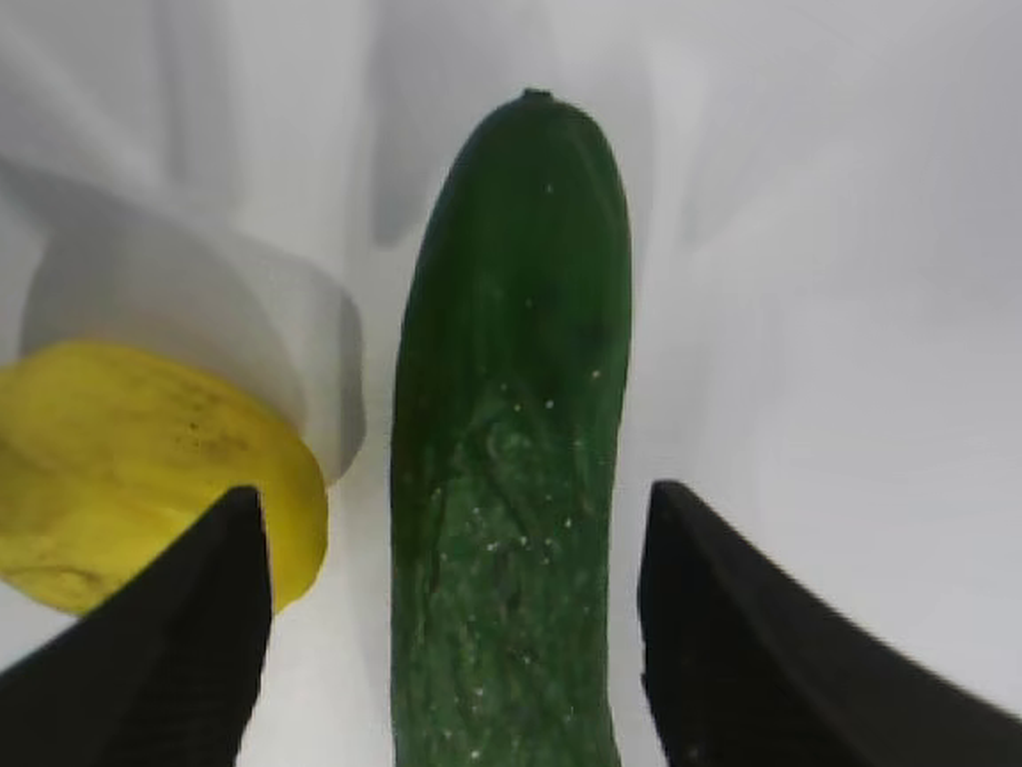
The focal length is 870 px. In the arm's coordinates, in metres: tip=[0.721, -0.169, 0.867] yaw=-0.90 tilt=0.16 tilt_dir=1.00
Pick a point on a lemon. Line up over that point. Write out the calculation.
Lemon: at (73, 457)
Where the gripper would land: (455, 457)
Offset right in the picture ≈ -0.069 m
Offset up in the picture ≈ -0.002 m
Picture right, in the arm's axes = (cos(yaw), sin(yaw)) = (cos(-0.90), sin(-0.90)) = (0.622, -0.783)
Picture up, in the arm's axes = (-sin(yaw), cos(yaw)) = (0.783, 0.622)
Move = offset right · picture right + offset up · picture up = -0.069 · (0.622, -0.783) + (-0.002) · (0.783, 0.622) = (-0.044, 0.053) m
New position = tip + move = (0.721, -0.169) + (-0.044, 0.053) = (0.677, -0.116) m
Distance to move = √((-0.044)² + 0.053²) = 0.069 m
Lined up to begin with (within 0.02 m)? 0.069 ≥ 0.02, so no
